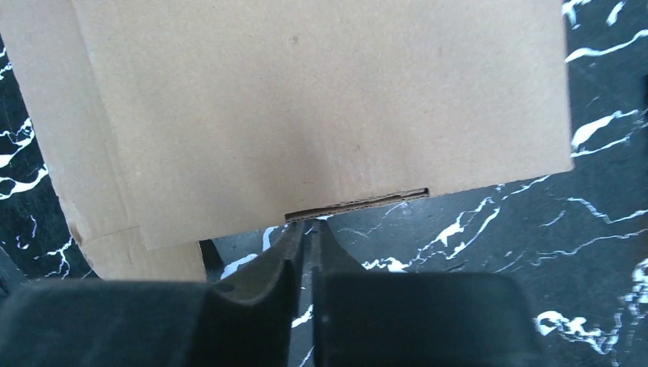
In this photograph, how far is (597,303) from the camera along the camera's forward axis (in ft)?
0.699

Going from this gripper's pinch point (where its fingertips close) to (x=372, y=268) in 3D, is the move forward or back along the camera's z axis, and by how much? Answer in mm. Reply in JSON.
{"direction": "forward", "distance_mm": 57}

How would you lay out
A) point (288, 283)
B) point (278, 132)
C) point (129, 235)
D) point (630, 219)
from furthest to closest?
point (630, 219), point (129, 235), point (278, 132), point (288, 283)

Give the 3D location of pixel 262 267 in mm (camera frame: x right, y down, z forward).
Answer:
(-16, 21, 87)

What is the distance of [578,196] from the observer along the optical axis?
200mm

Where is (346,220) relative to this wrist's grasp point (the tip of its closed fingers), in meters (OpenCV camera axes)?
(0.021, 0.003, 0.051)

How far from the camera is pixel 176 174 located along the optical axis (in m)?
0.131

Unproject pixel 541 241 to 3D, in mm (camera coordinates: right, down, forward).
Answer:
(135, 34, 205)

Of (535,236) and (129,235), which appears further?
(535,236)

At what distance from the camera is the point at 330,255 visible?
0.317 ft

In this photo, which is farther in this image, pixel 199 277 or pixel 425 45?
pixel 199 277

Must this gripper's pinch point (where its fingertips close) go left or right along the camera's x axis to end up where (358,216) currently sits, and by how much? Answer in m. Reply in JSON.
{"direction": "right", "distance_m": 0.028}

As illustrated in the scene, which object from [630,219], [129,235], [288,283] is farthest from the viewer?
[630,219]

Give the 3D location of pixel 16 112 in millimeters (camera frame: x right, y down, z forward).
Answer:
(-175, -43, 186)

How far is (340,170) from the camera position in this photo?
5.18 inches

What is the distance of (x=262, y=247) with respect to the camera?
203 mm

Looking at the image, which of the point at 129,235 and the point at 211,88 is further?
the point at 129,235

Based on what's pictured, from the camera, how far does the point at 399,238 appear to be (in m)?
0.203

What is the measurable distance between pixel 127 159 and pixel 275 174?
2.31 inches

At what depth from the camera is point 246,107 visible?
12.7 centimetres

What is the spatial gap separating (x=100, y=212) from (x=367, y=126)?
143 millimetres

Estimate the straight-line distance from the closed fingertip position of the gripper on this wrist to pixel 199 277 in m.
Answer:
0.085

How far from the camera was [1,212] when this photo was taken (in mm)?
197

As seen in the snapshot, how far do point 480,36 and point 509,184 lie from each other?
0.349 feet

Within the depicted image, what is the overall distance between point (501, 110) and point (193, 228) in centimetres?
13.2

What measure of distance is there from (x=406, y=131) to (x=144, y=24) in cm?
10.6

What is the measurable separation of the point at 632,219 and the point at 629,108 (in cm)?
6.8
